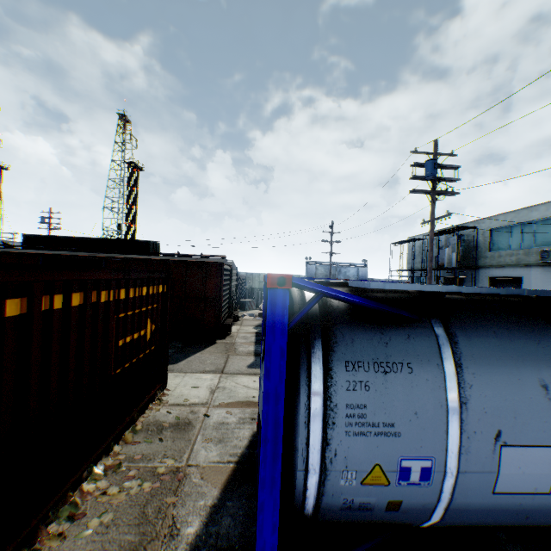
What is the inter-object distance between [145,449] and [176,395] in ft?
6.82

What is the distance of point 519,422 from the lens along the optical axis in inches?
105

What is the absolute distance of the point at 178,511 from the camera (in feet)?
11.3

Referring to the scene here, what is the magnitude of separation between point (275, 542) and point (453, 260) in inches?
1283

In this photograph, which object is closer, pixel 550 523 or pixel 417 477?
pixel 417 477

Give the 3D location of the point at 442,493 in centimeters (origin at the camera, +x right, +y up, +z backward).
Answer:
(163, -213, -269)

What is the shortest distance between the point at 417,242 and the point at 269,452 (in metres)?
43.6

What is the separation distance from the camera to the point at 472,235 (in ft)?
98.2

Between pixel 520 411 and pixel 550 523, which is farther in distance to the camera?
pixel 550 523

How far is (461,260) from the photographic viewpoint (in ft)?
103

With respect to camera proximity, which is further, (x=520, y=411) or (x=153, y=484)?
(x=153, y=484)

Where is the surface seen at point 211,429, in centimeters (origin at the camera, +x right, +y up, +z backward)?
(-123, -296, -530)

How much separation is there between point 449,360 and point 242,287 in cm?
2614

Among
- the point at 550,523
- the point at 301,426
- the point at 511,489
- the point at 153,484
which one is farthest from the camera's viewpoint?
the point at 153,484

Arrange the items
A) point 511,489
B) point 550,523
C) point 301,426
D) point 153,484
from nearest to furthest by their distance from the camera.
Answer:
point 301,426 < point 511,489 < point 550,523 < point 153,484

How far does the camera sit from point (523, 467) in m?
2.67

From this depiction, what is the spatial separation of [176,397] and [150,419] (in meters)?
1.05

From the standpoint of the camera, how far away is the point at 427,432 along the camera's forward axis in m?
2.61

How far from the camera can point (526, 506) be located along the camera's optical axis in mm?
2795

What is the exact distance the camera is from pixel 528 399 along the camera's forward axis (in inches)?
106

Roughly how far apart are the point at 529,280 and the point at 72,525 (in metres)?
31.5

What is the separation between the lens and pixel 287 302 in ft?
8.23

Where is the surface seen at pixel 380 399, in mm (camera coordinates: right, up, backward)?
(1000, -1179, -2611)
